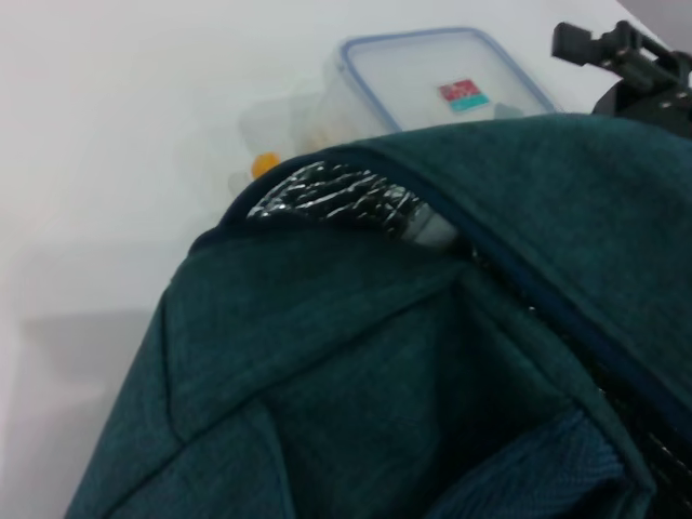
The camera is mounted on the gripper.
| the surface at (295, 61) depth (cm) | 38.8 |
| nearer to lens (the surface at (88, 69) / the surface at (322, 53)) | surface at (88, 69) |
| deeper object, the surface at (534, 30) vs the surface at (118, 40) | surface at (534, 30) |
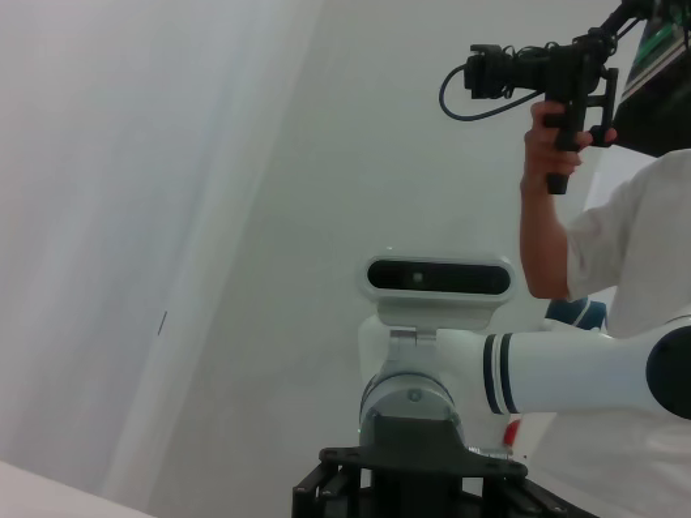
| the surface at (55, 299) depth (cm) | 88.0 |
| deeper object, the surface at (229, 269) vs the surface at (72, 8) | surface at (229, 269) |
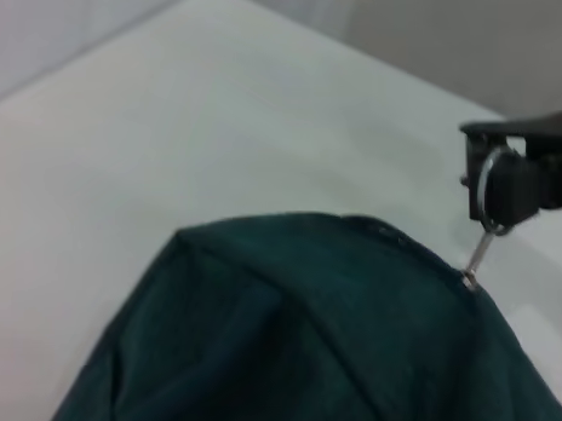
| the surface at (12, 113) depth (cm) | 52.8 |
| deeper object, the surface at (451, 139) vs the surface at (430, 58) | surface at (430, 58) |
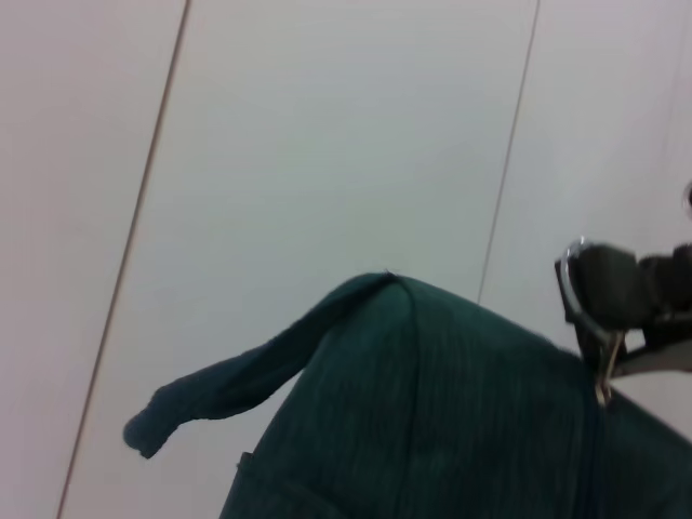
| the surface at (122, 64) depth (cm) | 40.6 |
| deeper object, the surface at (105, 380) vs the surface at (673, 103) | surface at (673, 103) |
